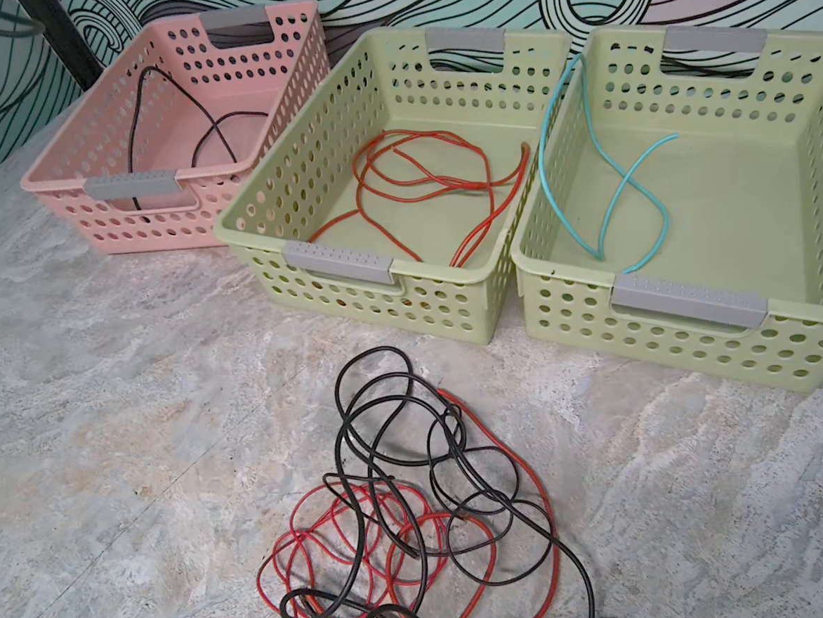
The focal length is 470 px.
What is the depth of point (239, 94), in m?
0.60
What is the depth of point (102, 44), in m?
0.68
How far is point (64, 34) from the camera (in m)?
0.67
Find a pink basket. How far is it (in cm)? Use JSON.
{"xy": [145, 210], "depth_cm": 41.7}
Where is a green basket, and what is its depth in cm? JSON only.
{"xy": [345, 274], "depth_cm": 31.4}
